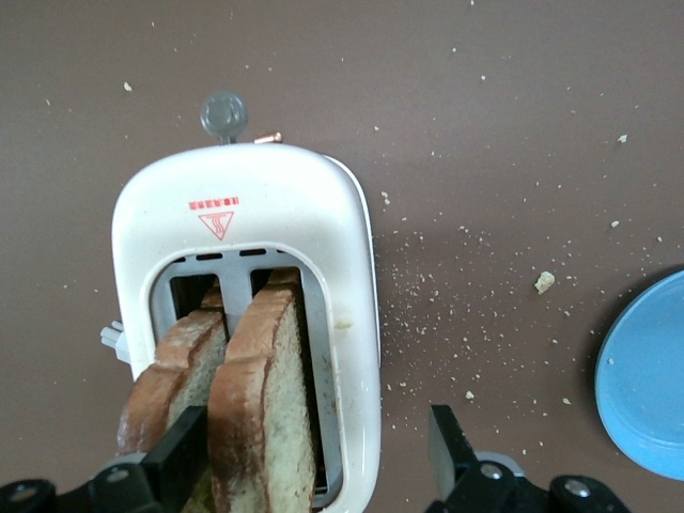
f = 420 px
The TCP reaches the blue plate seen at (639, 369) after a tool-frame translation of 26.9 cm to the right, 5.0 cm down and 19.4 cm forward.
